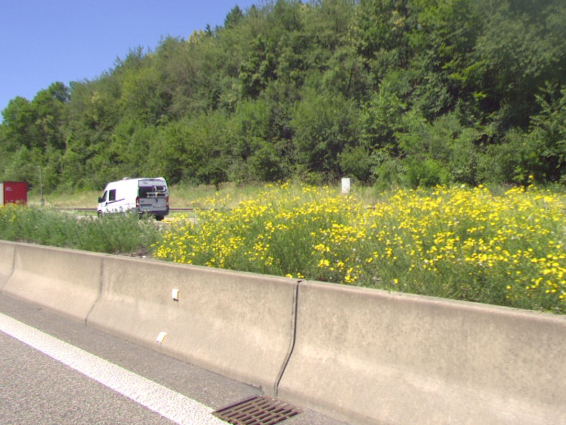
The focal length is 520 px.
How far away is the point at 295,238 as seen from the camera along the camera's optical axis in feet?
16.0

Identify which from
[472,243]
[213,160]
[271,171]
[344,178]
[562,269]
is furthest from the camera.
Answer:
[213,160]

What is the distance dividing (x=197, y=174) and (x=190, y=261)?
47808 millimetres

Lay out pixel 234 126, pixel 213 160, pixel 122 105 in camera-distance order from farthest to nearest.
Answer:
pixel 122 105 → pixel 213 160 → pixel 234 126

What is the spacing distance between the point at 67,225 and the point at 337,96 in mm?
35993

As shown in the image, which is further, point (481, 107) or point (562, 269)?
point (481, 107)

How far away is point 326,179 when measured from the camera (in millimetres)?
41076

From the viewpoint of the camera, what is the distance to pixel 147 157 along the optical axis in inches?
2415

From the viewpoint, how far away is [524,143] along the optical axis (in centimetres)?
2792

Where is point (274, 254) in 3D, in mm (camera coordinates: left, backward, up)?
(65, -4668, -358)

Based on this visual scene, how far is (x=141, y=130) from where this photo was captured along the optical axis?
214 ft

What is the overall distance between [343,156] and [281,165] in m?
11.5

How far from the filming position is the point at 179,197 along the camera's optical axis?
96.7 ft

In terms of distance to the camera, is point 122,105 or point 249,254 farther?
point 122,105

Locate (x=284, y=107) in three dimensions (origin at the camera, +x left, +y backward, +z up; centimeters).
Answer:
(-21, -4609, 899)

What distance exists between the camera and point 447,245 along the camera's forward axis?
12.5 ft

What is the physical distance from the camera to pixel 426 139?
36.5 metres

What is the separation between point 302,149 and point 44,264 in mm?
34154

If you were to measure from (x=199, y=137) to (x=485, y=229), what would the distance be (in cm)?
4791

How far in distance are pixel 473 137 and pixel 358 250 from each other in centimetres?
3333

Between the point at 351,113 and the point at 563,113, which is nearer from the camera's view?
the point at 563,113

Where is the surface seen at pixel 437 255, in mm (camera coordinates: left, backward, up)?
(-1144, -3785, -307)

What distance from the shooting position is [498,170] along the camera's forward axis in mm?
31121
